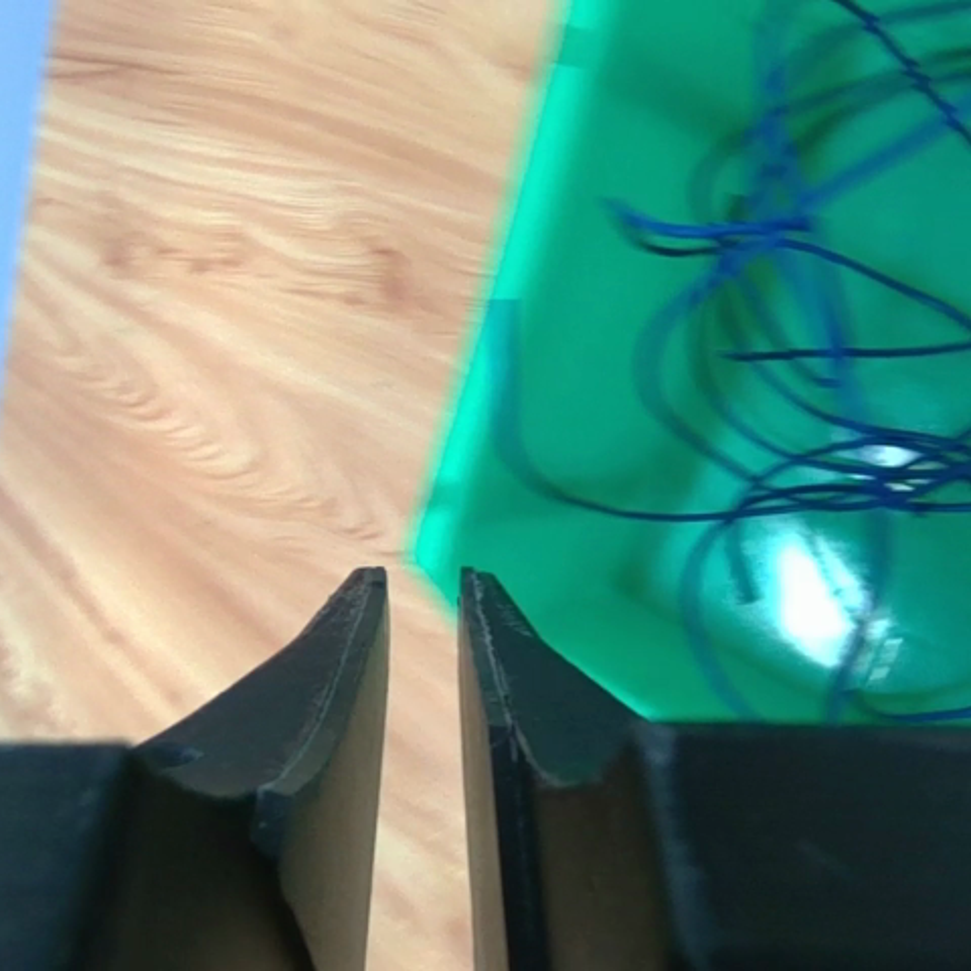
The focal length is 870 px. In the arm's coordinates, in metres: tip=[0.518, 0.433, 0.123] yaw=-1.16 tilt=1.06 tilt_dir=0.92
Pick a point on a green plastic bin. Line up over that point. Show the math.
Green plastic bin: pixel (520, 263)
Where the gripper would land: (679, 543)
Offset right in the image: about 0.005 m, after correcting for the viewing angle (in raw pixels, the point is left of the landing spot)
Offset up in the image: about 0.058 m
Image right, in the arm's axes = (cos(yaw), sin(yaw)) = (cos(-1.16), sin(-1.16)) = (0.399, -0.917)
Image up, in the arm's axes = (-sin(yaw), cos(yaw)) = (0.917, 0.399)
Move = offset right * image right + offset up * image up = 0.005 * (0.399, -0.917) + 0.058 * (0.917, 0.399) = (0.055, 0.019) m
Target = tip + move = (0.518, 0.433) + (0.055, 0.019) = (0.573, 0.452) m
Distance to move = sqrt(0.055^2 + 0.019^2) = 0.058 m
Lined up to begin with (within 0.02 m)? 0.058 >= 0.02, so no
